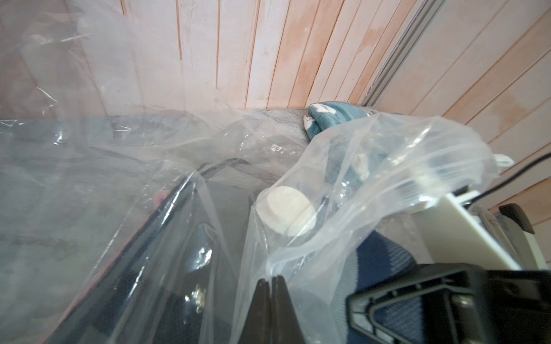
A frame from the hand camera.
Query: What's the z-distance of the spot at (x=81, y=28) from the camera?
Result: 0.274m
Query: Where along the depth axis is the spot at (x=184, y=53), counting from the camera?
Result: 0.348m
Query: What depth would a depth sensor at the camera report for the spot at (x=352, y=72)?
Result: 0.565m
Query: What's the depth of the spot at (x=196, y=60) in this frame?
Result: 0.364m
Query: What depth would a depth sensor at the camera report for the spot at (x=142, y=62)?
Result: 0.330m
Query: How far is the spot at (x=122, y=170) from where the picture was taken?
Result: 0.285m
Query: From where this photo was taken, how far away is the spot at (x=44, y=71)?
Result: 0.284m
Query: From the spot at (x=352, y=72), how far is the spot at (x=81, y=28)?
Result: 0.592m
